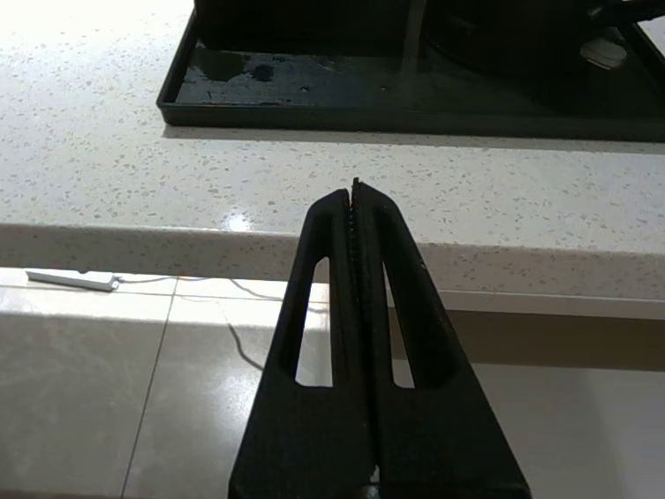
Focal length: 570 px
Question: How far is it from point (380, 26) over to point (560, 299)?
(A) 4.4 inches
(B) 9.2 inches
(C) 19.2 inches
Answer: (B)

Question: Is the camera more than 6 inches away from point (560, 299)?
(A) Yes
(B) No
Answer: (A)

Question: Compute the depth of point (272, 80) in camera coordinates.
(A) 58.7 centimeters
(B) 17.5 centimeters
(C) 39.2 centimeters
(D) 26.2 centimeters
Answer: (C)

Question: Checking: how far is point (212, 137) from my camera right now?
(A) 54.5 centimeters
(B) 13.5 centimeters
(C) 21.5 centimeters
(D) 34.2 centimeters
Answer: (D)

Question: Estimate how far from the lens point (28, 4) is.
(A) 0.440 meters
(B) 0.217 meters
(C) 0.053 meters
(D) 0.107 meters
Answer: (A)

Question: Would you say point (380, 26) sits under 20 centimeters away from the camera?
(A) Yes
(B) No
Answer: (B)

